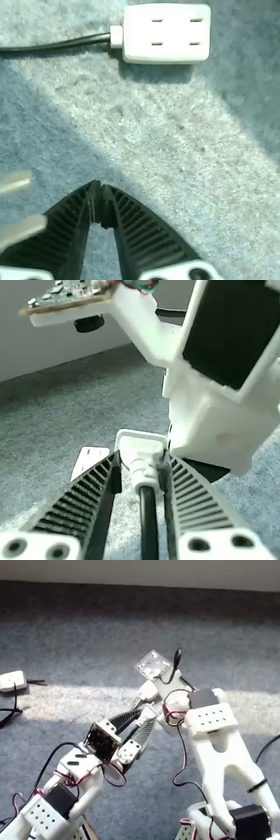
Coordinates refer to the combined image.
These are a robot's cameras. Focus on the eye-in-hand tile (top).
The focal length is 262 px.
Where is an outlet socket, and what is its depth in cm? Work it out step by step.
Position in the image: (167, 34)
Edges: (110, 33), (210, 33)
Size in the image = 210 − 110 = 100 px
Actual size ≈ 5.8 cm
Depth = focal length × actual size / size in the image = 262 × 5.8 / 100 = 15.2 cm
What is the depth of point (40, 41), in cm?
15.8
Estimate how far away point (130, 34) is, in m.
0.148
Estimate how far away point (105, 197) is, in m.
0.110
